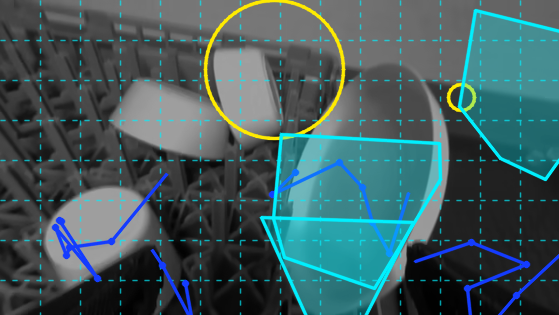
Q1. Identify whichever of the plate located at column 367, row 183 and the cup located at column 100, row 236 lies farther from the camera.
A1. plate

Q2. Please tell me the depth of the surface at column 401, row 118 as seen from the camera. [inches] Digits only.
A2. 7.7

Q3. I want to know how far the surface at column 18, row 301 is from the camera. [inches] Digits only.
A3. 8.7

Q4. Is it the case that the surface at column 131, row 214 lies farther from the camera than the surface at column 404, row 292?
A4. nope

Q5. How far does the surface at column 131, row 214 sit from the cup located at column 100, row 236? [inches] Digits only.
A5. 0.8

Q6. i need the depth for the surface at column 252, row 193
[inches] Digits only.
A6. 12.7

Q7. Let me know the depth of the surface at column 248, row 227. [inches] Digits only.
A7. 11.3

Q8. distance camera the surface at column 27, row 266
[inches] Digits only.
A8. 9.2

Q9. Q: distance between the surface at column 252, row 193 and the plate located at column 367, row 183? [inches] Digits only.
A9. 5.7

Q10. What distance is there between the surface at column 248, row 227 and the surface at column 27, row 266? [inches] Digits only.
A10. 7.4

